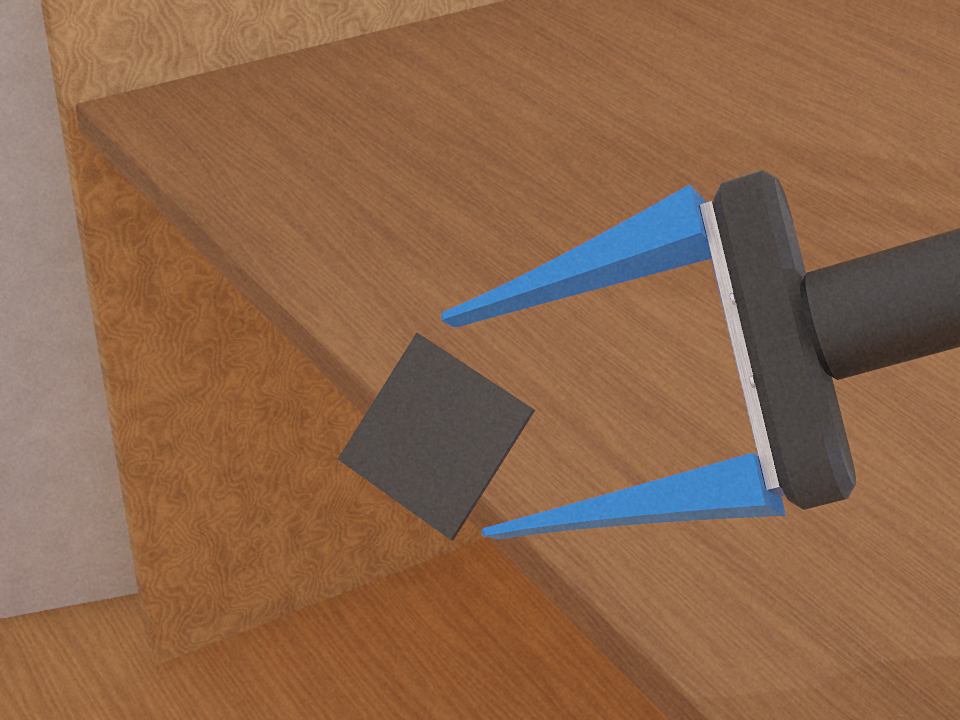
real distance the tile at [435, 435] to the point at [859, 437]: 0.45 m
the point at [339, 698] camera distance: 1.89 m
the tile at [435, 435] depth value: 0.75 m
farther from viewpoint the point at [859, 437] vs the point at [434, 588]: the point at [434, 588]
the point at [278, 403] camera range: 1.87 m
